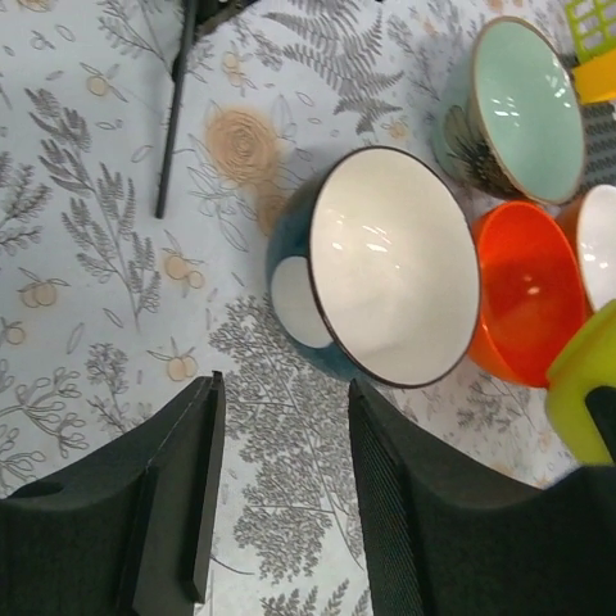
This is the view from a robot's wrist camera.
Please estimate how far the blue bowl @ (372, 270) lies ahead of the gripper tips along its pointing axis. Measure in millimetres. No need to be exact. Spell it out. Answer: One hundred forty-four millimetres.
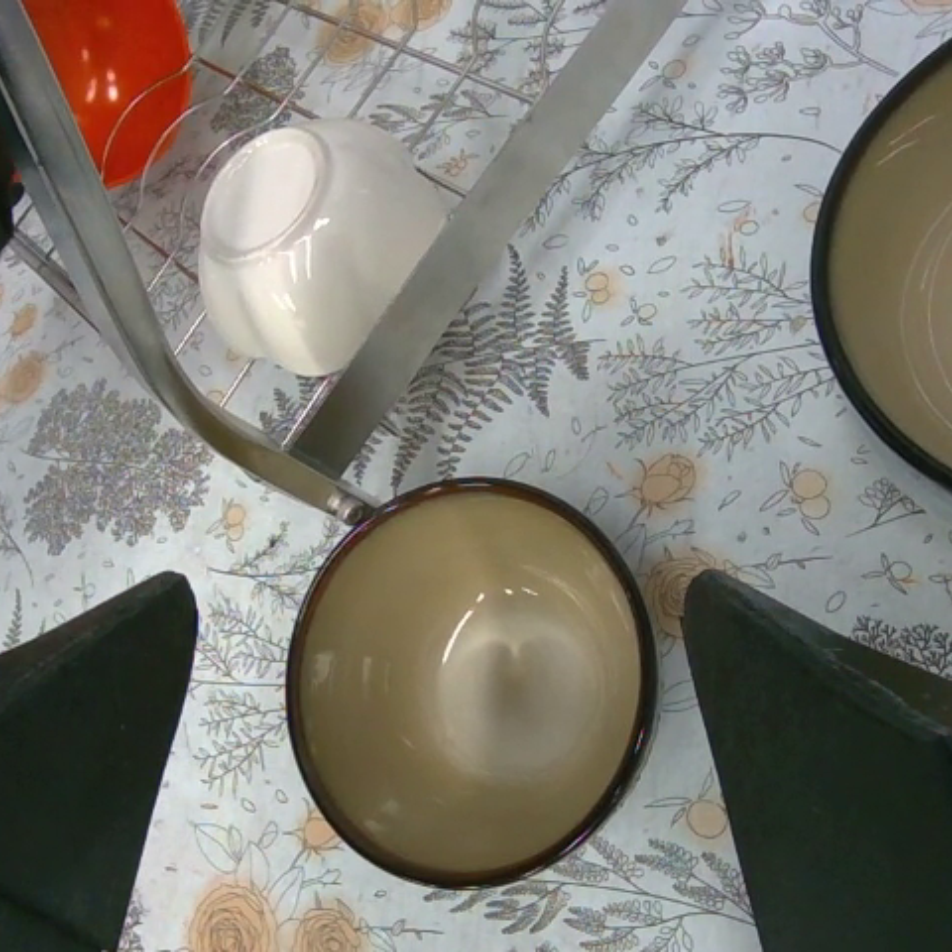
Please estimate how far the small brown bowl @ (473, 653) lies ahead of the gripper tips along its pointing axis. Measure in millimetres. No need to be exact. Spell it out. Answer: Sixty-one millimetres.
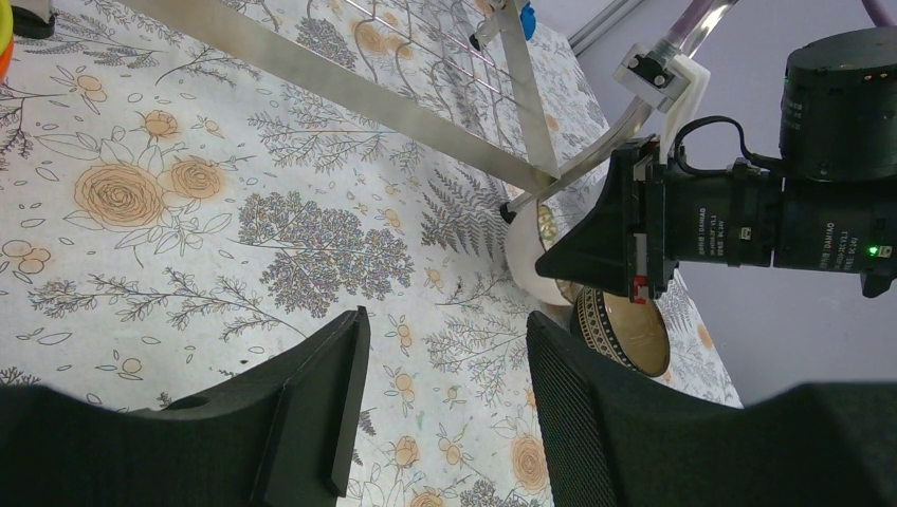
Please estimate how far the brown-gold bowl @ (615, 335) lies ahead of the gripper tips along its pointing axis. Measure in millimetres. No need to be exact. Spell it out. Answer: One hundred twenty-six millimetres.
